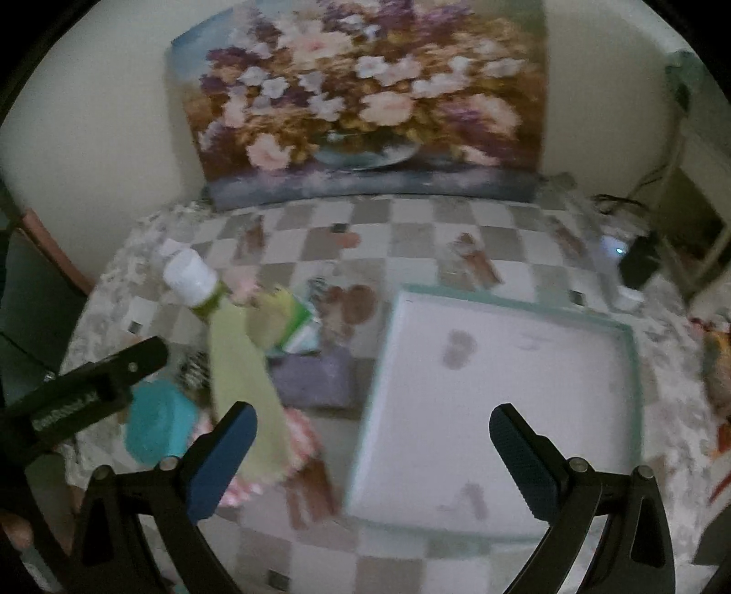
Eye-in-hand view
Prompt: Please compare point 447,412 and the flower painting seen at 361,105 and say which is nearer to the camera.
Response: point 447,412

Prompt: Find the distance between the green cloth seen at 242,379 and the camera. Give it in centimetres. Just the number.
Response: 24.1

Prompt: Identify the one closer to the camera: point 352,392 or point 215,365.
Response: point 215,365

